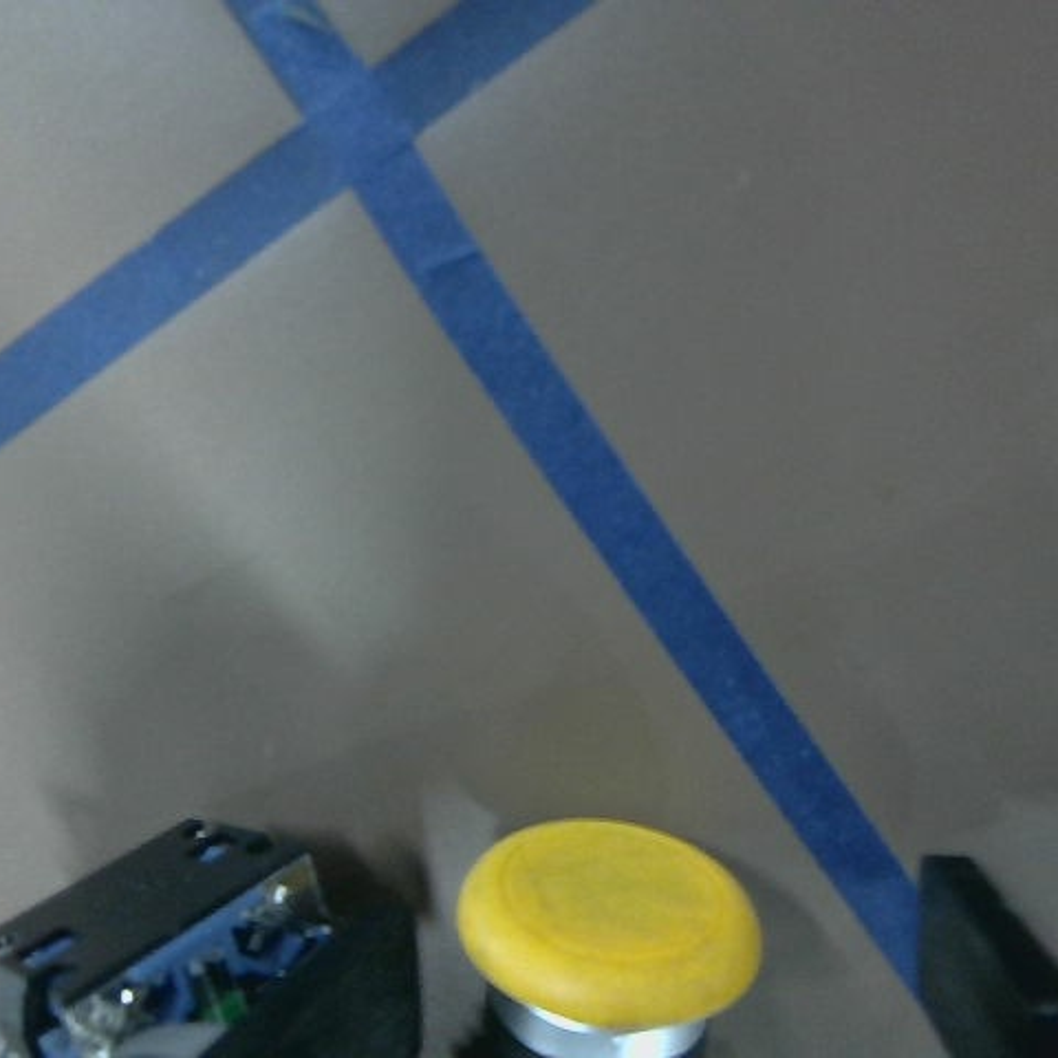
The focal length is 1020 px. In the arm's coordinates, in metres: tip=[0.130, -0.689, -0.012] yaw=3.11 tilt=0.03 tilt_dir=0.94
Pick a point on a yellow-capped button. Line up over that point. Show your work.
Yellow-capped button: at (605, 924)
Going straight down, the gripper lands at: (649, 899)
Offset right in the image ≈ -0.007 m
Offset up in the image ≈ 0.013 m, after correcting for the viewing angle (in raw pixels, the point is below the landing spot)
Image right, in the arm's axes = (cos(yaw), sin(yaw)) = (cos(3.11), sin(3.11)) = (-1.000, 0.032)
Image up, in the arm's axes = (-sin(yaw), cos(yaw)) = (-0.032, -1.000)
Move = offset right * image right + offset up * image up = -0.007 * (-1.000, 0.032) + 0.013 * (-0.032, -1.000) = (0.007, -0.013) m
Target = tip + move = (0.130, -0.689) + (0.007, -0.013) = (0.137, -0.702) m
Distance to move = sqrt(0.007^2 + (-0.013)^2) = 0.015 m
Lined up to begin with (within 0.02 m)? 0.015 < 0.02, so yes
